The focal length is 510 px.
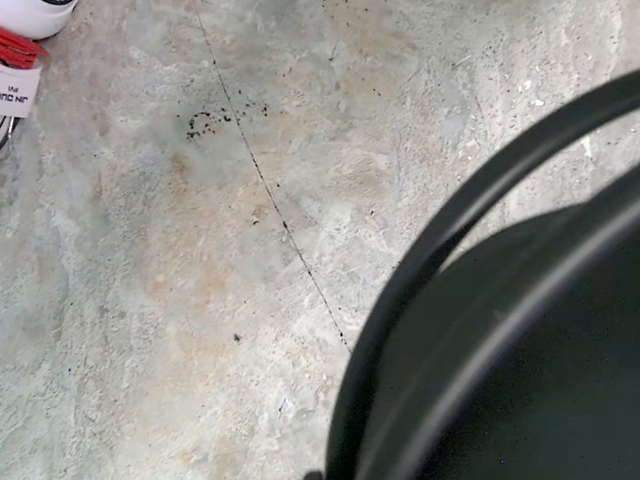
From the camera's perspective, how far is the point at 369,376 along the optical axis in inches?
3.24

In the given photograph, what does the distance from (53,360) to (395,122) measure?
0.887 feet

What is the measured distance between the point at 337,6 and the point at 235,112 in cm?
9.5

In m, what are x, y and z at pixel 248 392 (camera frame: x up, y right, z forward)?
(-0.090, -0.045, 0.336)

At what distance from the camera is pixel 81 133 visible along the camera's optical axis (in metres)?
0.355

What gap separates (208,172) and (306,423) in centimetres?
16.3

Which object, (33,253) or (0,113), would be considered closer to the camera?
(0,113)

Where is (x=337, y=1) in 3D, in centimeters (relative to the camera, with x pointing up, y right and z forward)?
(14.8, 1.2, 33.2)

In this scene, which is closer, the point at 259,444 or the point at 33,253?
the point at 259,444

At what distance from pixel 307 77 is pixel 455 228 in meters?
0.274

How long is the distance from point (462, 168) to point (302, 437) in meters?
0.188

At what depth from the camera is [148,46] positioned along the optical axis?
0.350 metres

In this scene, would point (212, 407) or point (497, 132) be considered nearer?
point (497, 132)

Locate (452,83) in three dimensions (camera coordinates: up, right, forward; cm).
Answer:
(9.4, 8.5, 32.1)

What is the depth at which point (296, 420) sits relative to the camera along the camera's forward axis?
0.332m

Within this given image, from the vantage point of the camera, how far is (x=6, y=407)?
14.11 inches

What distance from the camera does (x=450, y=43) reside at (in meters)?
0.322

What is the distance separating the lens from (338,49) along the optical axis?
1.089ft

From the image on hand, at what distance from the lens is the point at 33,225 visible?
0.358 m

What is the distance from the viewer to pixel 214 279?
340 mm

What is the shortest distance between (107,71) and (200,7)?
0.076 m
